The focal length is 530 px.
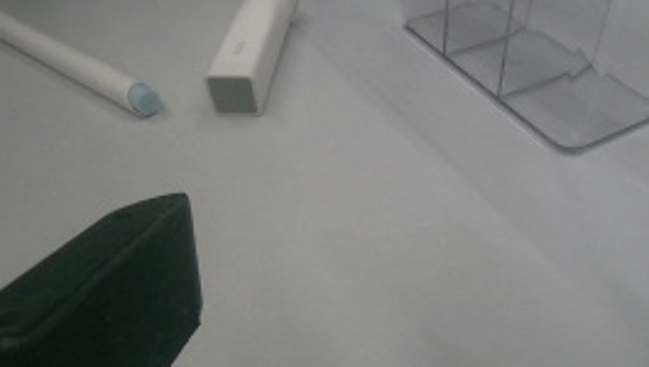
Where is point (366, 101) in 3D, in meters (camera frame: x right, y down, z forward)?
(0.018, -0.035, 0.226)

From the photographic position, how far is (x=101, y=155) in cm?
21.2

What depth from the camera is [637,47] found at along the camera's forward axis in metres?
0.17

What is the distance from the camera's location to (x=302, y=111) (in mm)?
224

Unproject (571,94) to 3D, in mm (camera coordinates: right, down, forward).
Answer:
(87, -32, 178)

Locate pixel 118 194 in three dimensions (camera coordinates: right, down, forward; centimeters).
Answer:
(-7.0, 0.4, 19.5)

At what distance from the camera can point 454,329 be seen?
0.471 feet

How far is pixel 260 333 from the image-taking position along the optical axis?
149 millimetres

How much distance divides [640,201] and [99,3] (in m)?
0.29

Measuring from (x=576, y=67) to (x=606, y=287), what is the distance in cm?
7.4

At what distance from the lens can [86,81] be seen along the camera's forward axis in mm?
240

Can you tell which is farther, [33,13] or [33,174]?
[33,13]

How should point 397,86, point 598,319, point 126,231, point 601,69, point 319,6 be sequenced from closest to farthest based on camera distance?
point 126,231, point 598,319, point 601,69, point 397,86, point 319,6

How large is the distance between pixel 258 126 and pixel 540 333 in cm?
13.3

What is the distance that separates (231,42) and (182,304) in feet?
0.56

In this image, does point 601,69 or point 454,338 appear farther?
point 601,69

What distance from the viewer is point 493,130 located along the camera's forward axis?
0.21 meters

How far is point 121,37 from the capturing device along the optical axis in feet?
0.93

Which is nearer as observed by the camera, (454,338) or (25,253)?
(454,338)

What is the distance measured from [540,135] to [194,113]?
0.14m

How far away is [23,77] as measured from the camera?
258 mm

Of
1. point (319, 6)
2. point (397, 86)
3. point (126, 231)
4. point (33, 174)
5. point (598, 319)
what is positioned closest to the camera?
point (126, 231)

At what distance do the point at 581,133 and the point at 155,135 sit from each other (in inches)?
6.44
